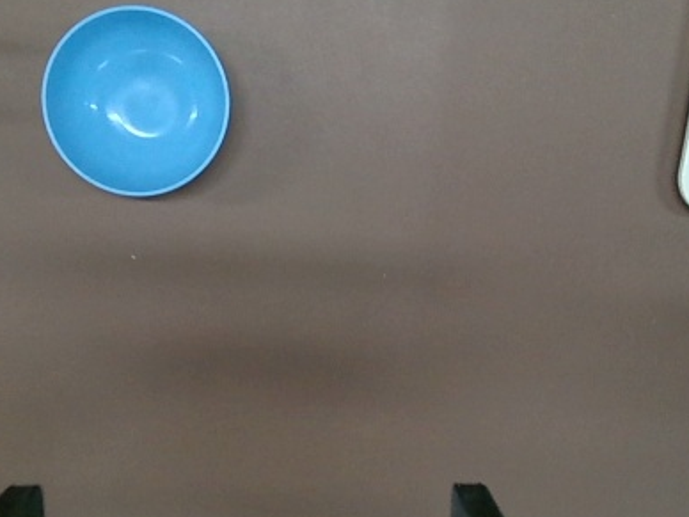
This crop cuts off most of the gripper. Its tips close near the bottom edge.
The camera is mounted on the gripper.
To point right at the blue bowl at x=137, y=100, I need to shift eleven centimetres left and fourteen centimetres up.
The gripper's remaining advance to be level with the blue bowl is thirty-eight centimetres.
